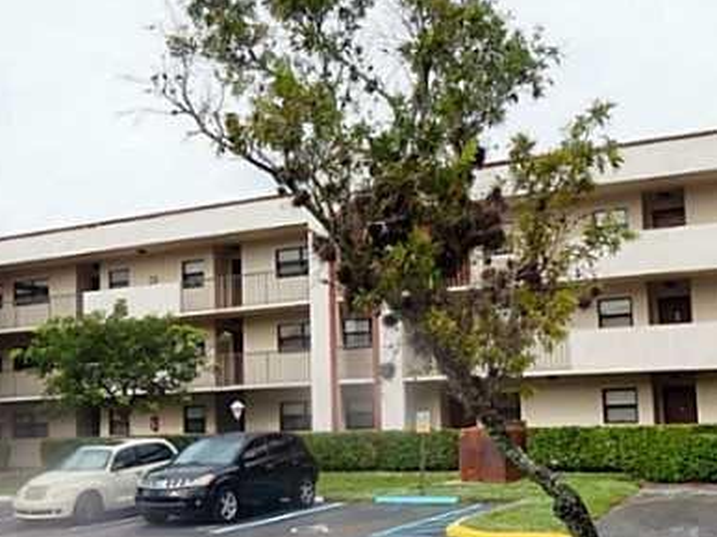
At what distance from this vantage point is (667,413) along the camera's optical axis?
27689 millimetres

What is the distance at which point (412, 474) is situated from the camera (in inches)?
1036

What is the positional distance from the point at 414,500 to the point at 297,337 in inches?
496

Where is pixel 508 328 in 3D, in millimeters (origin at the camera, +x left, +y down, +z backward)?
(-1020, 416, -6745)

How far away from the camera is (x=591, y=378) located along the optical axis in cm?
2802

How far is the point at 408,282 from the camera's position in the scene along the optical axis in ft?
21.4

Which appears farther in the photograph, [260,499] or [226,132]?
[260,499]

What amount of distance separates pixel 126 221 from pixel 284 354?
773 centimetres

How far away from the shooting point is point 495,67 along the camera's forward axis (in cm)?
697

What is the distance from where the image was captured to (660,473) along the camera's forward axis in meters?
23.5

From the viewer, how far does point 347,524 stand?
17.3 metres

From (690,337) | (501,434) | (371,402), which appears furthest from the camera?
(371,402)

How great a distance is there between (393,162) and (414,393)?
23.2 meters

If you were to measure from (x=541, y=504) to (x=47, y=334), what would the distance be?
47.3ft

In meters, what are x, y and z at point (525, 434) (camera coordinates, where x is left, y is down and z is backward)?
(-4.20, 4.20, -24.78)

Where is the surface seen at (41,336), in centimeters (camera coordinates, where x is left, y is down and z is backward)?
(857, 183, -2616)

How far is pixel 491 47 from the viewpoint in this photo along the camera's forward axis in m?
7.00

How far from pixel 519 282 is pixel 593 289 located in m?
0.52

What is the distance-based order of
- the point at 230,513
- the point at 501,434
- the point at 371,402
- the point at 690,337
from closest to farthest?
the point at 501,434, the point at 230,513, the point at 690,337, the point at 371,402

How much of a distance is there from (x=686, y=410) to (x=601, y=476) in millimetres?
5107

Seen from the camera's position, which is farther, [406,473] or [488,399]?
[406,473]

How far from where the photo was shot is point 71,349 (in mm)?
25280

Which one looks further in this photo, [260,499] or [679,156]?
[679,156]
